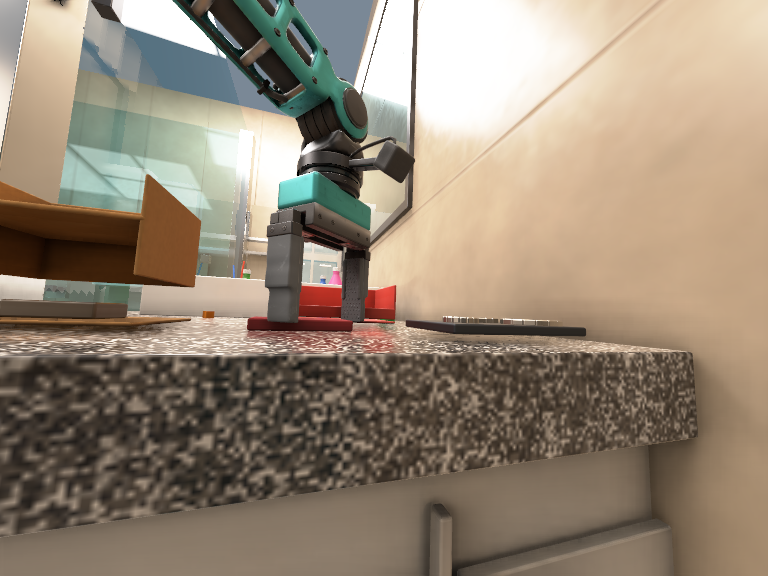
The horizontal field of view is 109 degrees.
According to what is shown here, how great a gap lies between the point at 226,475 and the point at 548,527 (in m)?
0.211

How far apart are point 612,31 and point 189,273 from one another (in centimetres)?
48.3

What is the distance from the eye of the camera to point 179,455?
10.7 centimetres

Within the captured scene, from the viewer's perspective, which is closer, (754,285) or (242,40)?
(754,285)

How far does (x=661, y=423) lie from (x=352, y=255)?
0.300 m

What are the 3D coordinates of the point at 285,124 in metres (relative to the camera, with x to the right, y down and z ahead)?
(-0.875, -1.452, 2.443)

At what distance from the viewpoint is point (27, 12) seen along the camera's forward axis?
1.342ft

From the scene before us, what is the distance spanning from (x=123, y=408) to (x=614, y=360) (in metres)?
0.256

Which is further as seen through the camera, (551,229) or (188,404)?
(551,229)

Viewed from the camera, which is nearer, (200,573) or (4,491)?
(4,491)

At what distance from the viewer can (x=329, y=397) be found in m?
0.124

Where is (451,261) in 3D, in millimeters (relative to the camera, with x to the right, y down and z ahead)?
(131, -51, 533)

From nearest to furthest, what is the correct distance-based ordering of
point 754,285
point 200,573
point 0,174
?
point 200,573 < point 754,285 < point 0,174

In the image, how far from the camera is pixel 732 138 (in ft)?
0.613

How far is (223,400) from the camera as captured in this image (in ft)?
0.368

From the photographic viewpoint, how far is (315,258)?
1974mm

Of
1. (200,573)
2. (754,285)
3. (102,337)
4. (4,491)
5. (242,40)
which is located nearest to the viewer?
(4,491)

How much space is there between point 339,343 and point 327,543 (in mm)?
105

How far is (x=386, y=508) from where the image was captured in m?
0.157

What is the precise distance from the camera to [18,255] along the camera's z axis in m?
0.240

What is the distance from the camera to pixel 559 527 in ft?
0.623

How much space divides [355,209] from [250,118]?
2.722 metres

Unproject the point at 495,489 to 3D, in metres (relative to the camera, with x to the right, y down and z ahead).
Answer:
(0.072, 0.130, 0.178)
